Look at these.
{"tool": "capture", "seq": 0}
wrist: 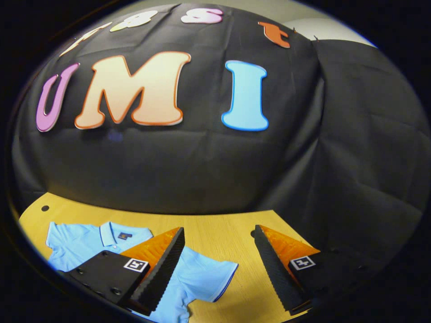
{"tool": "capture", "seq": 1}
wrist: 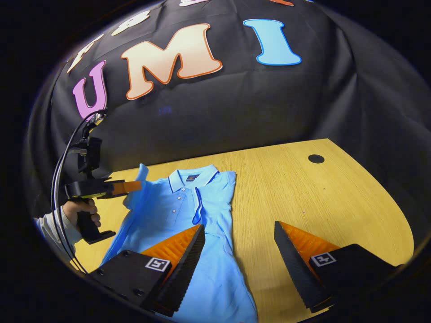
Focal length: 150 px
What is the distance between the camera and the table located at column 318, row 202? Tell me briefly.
Maybe 235 millimetres.
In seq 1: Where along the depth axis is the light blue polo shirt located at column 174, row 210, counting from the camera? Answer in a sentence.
I'd say 325 millimetres.
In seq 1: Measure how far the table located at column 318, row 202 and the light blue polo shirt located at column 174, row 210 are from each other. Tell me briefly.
About 333 millimetres.
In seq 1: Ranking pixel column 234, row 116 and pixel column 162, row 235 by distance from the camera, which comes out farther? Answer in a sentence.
Pixel column 234, row 116 is the more distant one.
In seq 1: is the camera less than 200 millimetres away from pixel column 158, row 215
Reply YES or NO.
NO.
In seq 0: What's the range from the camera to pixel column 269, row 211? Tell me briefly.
500 millimetres, roughly.
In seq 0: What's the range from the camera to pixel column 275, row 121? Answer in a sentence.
I'd say 468 millimetres.
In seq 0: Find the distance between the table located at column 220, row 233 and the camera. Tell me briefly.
370 millimetres.
